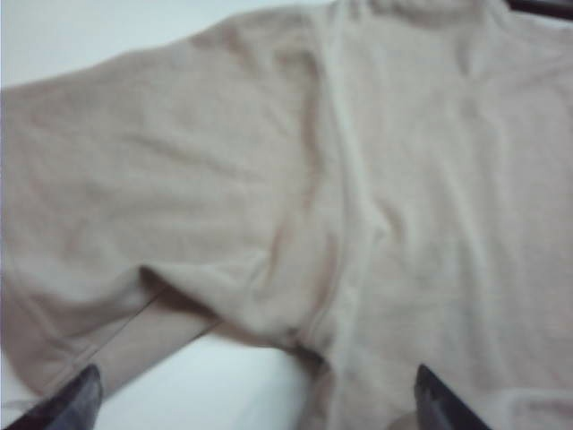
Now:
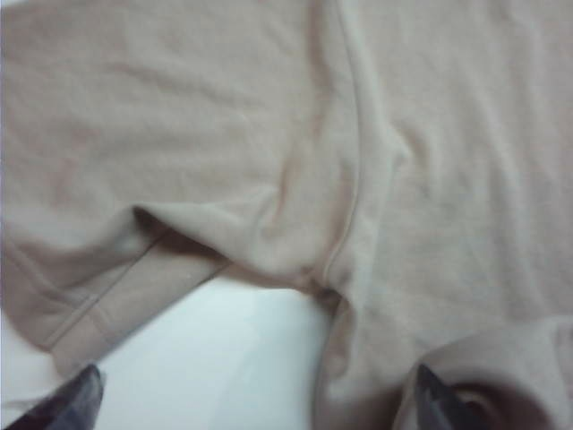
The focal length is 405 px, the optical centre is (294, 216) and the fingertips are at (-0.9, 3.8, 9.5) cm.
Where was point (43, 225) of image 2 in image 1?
[54, 277]
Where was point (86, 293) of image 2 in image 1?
[87, 343]
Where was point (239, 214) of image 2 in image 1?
[234, 276]
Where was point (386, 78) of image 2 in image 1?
[369, 162]
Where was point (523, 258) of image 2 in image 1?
[489, 331]
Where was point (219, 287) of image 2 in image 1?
[209, 344]
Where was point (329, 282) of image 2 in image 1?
[312, 344]
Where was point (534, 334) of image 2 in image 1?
[496, 404]
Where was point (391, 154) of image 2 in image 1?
[372, 229]
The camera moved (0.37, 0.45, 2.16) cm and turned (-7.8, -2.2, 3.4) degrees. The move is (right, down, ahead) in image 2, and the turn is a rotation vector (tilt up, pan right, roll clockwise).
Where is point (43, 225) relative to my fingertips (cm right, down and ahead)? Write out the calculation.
In image 1: (54, 277)
Lens distortion: small
Corrected for the turn = (54, 277) rotated by (7.8, 2.2, -3.4) degrees = (80, 234)
Disparity in x = 80 - 43 = 37 px
Pixels from centre = 80 - 294 = -214 px
Depth = (focal length * move right - pixels from centre * move ahead) / disparity = (405 * 0.37 - (-214) * 2.16) / 37 = (149.85 - (-462.24)) / 37 = 612.09 / 37 = 16.5 cm
Right of the camera = (x - centre x) * depth / focal length = (43 - 294) * 16.5 / 405 = -10.2 cm
Down from the camera = (y - centre y) * depth / focal length = (225 - 216) * 16.5 / 405 = 0.4 cm
From the fingertips = (right, down, depth) - fingertips = (-10.2, 0.4, 16.5) - (-0.9, 3.8, 9.5) = (-9.3, -3.4, 7.0) cm
Between the fingers? no
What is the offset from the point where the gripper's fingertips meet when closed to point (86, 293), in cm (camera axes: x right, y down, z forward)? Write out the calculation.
In image 1: (87, 343)
Lens distortion: small
Corrected for the turn = (87, 343) rotated by (7.8, 2.2, -3.4) degrees = (119, 294)
Disparity in x = 119 - 86 = 33 px
Pixels from centre = 119 - 294 = -175 px
Depth = (focal length * move right - pixels from centre * move ahead) / disparity = (405 * 0.37 - (-175) * 2.16) / 33 = (149.85 - (-378)) / 33 = 527.85 / 33 = 16.0 cm
Right of the camera = (x - centre x) * depth / focal length = (86 - 294) * 16.0 / 405 = -8.2 cm
Down from the camera = (y - centre y) * depth / focal length = (293 - 216) * 16.0 / 405 = 3.0 cm
From the fingertips = (right, down, depth) - fingertips = (-8.2, 3.0, 16.0) - (-0.9, 3.8, 9.5) = (-7.3, -0.8, 6.5) cm
Between the fingers? no
